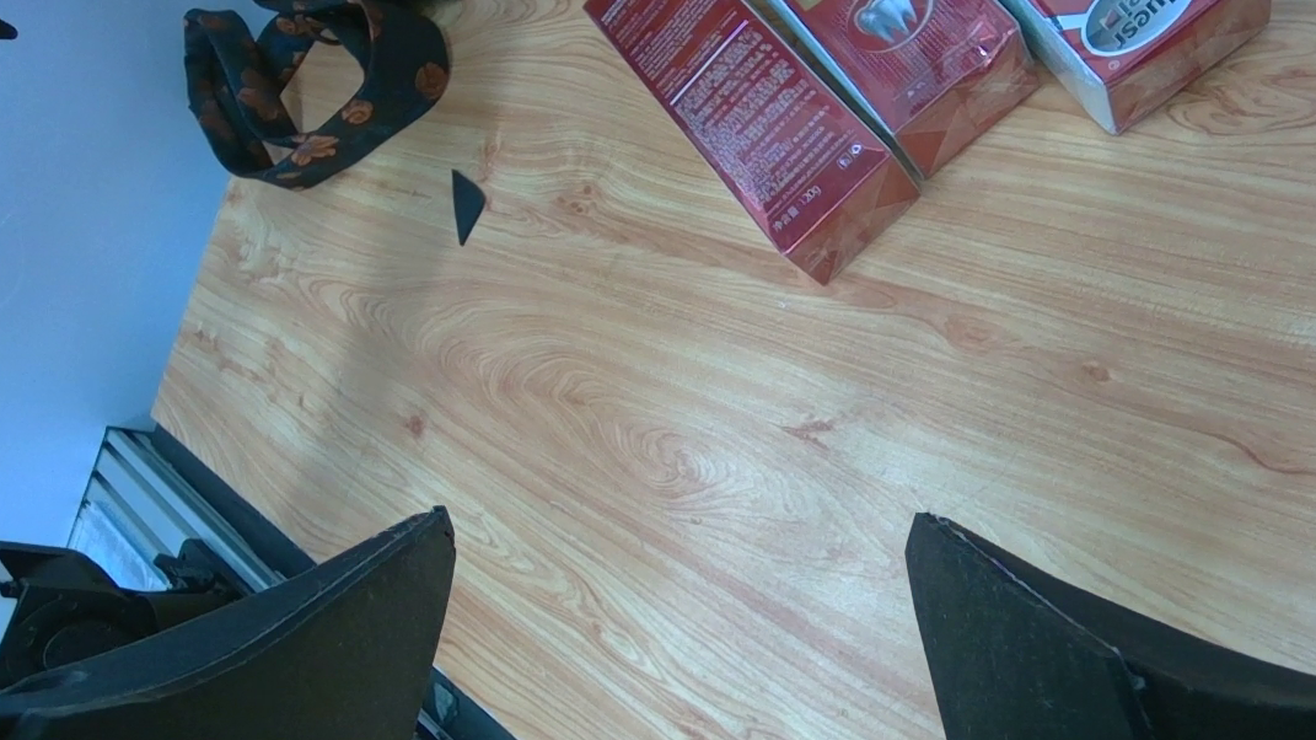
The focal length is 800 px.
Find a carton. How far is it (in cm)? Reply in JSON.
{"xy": [817, 180], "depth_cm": 31.0}
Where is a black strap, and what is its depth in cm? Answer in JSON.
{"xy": [238, 65], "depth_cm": 61.1}
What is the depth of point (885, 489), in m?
0.320
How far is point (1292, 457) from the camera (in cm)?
24.8
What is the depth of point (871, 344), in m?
0.332
